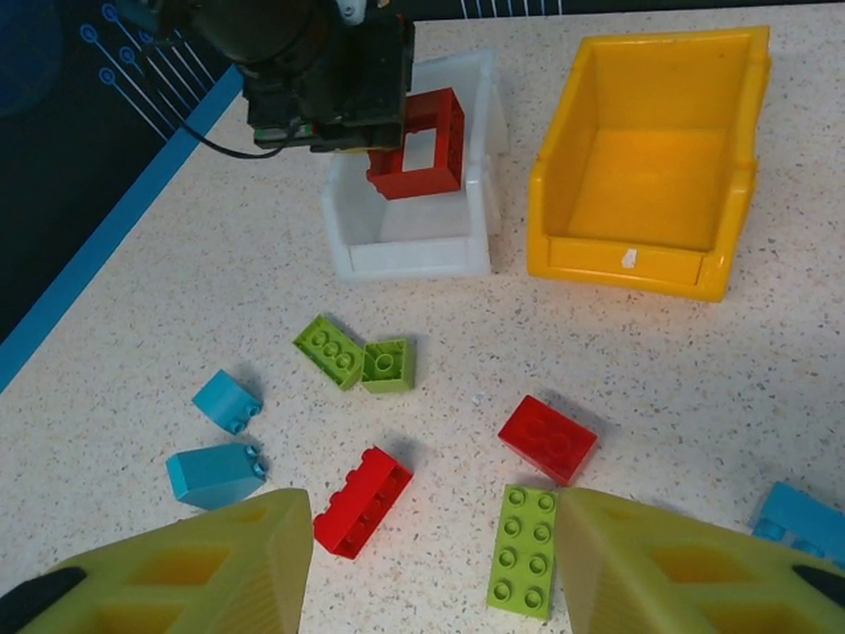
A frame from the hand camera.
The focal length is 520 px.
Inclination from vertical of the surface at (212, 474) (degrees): 39
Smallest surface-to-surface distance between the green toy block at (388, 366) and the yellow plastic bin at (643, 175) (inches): 3.7
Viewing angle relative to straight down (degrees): 36
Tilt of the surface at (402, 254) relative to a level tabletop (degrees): 42
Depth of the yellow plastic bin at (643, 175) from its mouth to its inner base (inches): 3.1
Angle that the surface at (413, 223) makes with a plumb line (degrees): 89
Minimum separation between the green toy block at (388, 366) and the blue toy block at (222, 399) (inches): 3.5
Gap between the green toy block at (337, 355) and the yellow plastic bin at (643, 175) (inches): 5.3
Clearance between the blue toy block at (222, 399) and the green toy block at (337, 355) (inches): 1.9
